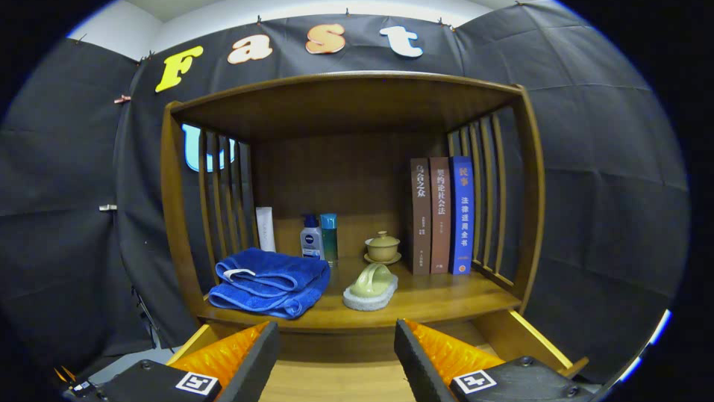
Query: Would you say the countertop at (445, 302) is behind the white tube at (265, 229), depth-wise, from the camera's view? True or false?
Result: False.
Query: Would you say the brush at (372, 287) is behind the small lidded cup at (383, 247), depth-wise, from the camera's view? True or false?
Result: False.
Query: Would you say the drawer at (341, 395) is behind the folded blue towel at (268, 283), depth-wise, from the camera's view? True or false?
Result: False.
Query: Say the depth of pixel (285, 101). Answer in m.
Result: 0.330 meters.
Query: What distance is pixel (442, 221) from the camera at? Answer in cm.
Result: 46.7 centimeters.
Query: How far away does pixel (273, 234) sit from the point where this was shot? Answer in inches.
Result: Somewhere near 22.5 inches.
